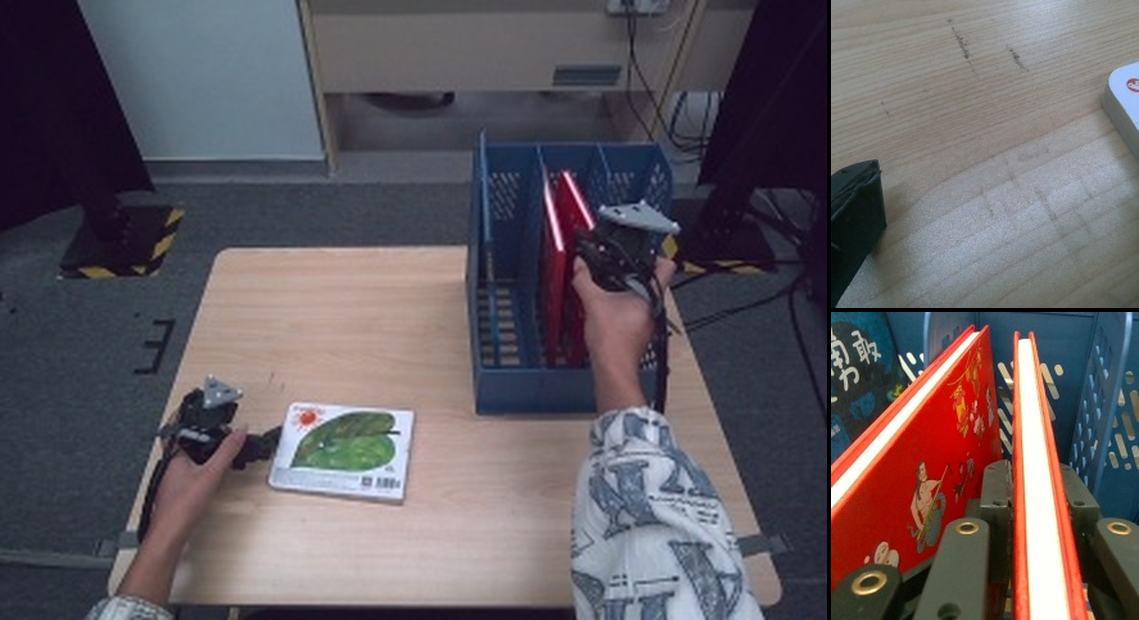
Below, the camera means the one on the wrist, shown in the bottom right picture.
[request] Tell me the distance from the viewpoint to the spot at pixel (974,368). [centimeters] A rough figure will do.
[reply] 15cm.
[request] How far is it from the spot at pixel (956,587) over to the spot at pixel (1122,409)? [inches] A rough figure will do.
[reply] 8in.
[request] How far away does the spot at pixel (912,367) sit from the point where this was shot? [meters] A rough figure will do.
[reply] 0.22m.
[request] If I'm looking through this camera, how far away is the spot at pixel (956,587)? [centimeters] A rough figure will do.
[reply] 5cm.
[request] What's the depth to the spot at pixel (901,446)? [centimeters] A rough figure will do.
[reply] 8cm.
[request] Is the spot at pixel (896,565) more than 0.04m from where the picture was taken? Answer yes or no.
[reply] Yes.
